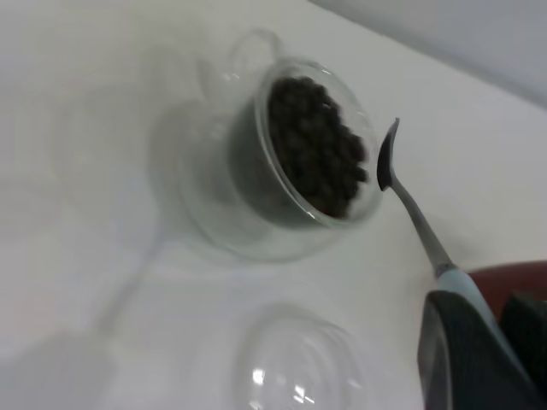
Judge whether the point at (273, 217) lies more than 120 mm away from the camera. yes
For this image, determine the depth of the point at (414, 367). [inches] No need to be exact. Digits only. 15
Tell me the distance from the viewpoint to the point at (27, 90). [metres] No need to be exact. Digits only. 0.24
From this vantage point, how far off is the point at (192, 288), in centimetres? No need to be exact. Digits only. 27
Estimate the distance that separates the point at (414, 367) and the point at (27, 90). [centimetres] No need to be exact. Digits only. 30
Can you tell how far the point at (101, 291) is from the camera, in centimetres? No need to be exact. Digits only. 24
